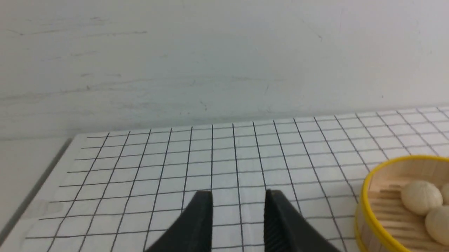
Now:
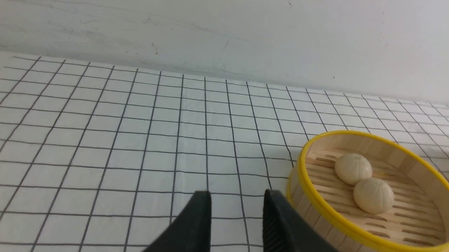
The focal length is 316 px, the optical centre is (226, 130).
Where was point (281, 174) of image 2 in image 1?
[346, 213]
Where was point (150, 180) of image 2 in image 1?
[220, 236]
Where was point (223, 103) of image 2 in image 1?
[275, 145]
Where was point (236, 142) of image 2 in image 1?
[294, 184]
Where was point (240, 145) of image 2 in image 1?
[299, 187]
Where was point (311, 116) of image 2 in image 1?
[367, 143]
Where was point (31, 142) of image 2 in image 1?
[114, 215]
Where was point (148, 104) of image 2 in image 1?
[206, 160]
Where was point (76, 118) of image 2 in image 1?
[147, 185]
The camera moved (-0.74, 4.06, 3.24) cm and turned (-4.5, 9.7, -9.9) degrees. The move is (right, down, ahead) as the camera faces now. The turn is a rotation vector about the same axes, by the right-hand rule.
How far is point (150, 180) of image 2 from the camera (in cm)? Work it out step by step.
In image 1: (220, 236)
Lens distortion: small
Corrected for the turn = (220, 236) rotated by (4.5, -9.7, 9.9) degrees = (151, 204)
Disparity in y = 204 − 180 = 24 px
Pixels from centre = 204 − 130 = 74 px
Depth = (focal length × move down − pixels from centre × move ahead) ÷ disparity = (316 × 4.06 − 74 × 3.24) ÷ 24 = (1282.96 − 239.76) ÷ 24 = 1043.2 ÷ 24 = 43.5 cm
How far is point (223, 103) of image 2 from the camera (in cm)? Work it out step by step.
In image 1: (275, 145)
Lens distortion: small
Corrected for the turn = (275, 145) rotated by (4.5, -9.7, 9.9) degrees = (220, 124)
Disparity in y = 124 − 103 = 21 px
Pixels from centre = 124 − 130 = -6 px
Depth = (focal length × move down − pixels from centre × move ahead) ÷ disparity = (316 × 4.06 − (-6) × 3.24) ÷ 21 = (1282.96 − (-19.44)) ÷ 21 = 1302.4 ÷ 21 = 62.0 cm
